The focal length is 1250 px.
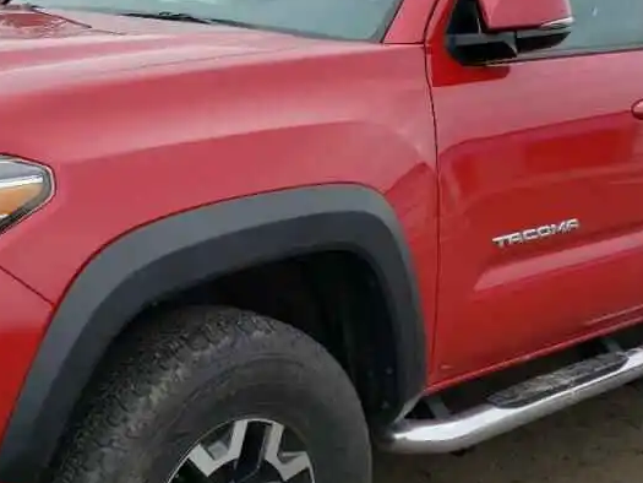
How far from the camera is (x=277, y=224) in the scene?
2.48 m

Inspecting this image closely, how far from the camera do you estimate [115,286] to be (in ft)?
7.23

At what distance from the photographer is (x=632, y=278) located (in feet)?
11.6

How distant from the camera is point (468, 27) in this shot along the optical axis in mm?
2984

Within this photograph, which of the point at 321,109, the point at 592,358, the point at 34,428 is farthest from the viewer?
the point at 592,358

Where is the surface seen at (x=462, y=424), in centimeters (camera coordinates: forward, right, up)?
(305, 34, -44)

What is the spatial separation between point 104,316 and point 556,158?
1402 millimetres

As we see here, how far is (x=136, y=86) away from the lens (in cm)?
237

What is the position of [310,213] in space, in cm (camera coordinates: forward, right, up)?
(253, -2, 6)

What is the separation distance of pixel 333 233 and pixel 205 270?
0.33 m

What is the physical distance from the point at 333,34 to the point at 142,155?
82 centimetres

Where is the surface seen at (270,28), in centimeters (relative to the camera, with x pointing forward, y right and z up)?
(303, -13, 52)

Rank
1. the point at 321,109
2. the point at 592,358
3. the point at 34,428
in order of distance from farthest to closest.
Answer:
the point at 592,358 → the point at 321,109 → the point at 34,428

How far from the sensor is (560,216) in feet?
10.5

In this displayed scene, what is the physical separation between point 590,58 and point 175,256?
59.6 inches

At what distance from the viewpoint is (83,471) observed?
7.45 ft

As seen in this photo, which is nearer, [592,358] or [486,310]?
[486,310]

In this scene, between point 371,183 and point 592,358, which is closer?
point 371,183

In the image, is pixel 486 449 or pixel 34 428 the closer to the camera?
pixel 34 428

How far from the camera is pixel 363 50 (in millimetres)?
2780

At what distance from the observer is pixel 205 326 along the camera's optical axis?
2.47 metres

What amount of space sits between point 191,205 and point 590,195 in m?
1.35

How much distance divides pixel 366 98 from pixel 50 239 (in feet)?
2.86
